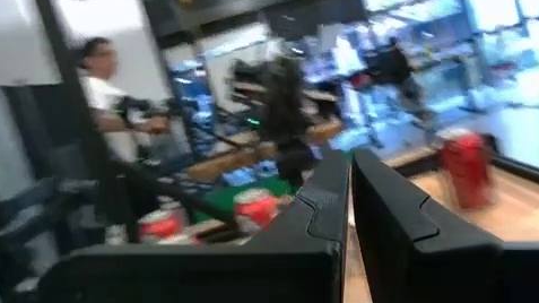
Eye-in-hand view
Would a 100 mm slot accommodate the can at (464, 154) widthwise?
Yes
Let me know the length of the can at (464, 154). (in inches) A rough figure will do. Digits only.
5
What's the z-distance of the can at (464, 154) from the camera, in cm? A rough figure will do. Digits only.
54
